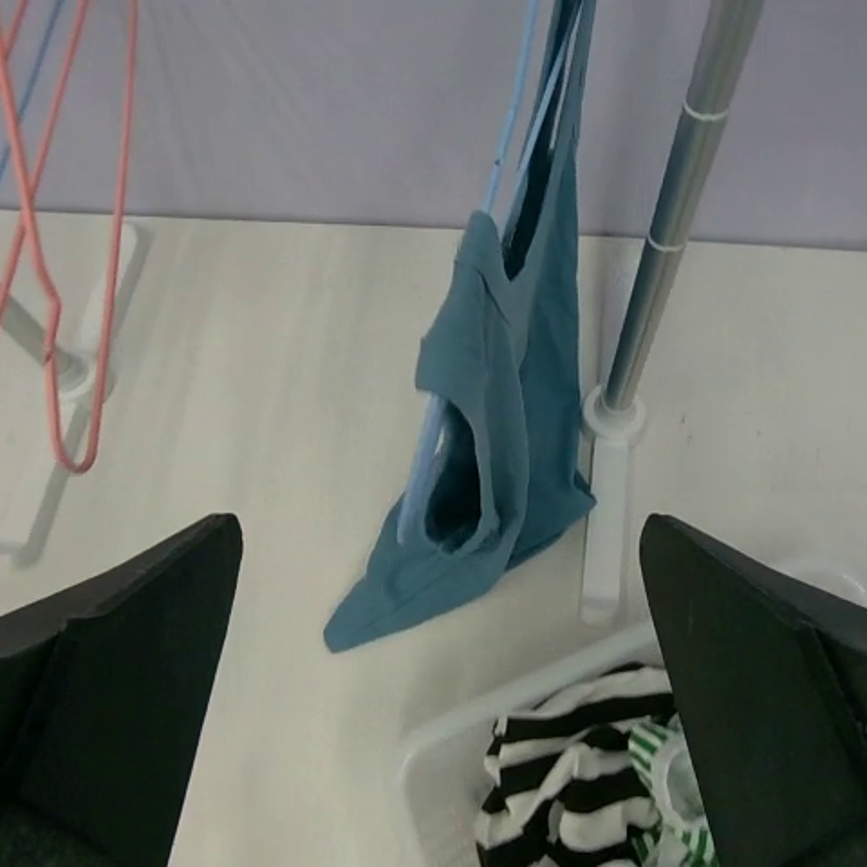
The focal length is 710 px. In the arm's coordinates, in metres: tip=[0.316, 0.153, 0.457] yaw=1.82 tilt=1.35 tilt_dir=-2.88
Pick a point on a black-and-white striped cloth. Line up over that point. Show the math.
Black-and-white striped cloth: at (569, 802)
Going straight down, the gripper lands at: (494, 715)
Offset right in the image ≈ 0.043 m
Offset up in the image ≈ -0.051 m
Image right, in the arm's axes = (cos(yaw), sin(yaw)) = (cos(1.82), sin(1.82)) = (-0.247, 0.969)
Image up, in the arm's axes = (-sin(yaw), cos(yaw)) = (-0.969, -0.247)
Move = offset right × image right + offset up × image up = 0.043 × (-0.247, 0.969) + (-0.051) × (-0.969, -0.247) = (0.039, 0.054) m
Goal = tip + move = (0.316, 0.153) + (0.039, 0.054) = (0.355, 0.207) m
Distance to move = √(0.039² + 0.054²) = 0.067 m
Lined up already (within 0.02 m)? 0.067 ≥ 0.02, so no
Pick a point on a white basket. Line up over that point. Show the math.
White basket: at (441, 784)
Going straight down, the gripper lands at: (494, 715)
Offset right in the image ≈ -0.038 m
Offset up in the image ≈ -0.039 m
Image right, in the arm's axes = (cos(yaw), sin(yaw)) = (cos(1.82), sin(1.82)) = (-0.247, 0.969)
Image up, in the arm's axes = (-sin(yaw), cos(yaw)) = (-0.969, -0.247)
Move = offset right × image right + offset up × image up = -0.038 × (-0.247, 0.969) + (-0.039) × (-0.969, -0.247) = (0.047, -0.027) m
Goal = tip + move = (0.316, 0.153) + (0.047, -0.027) = (0.363, 0.126) m
Distance to move = √(0.047² + (-0.027)²) = 0.054 m
Lined up already (within 0.02 m)? 0.054 ≥ 0.02, so no
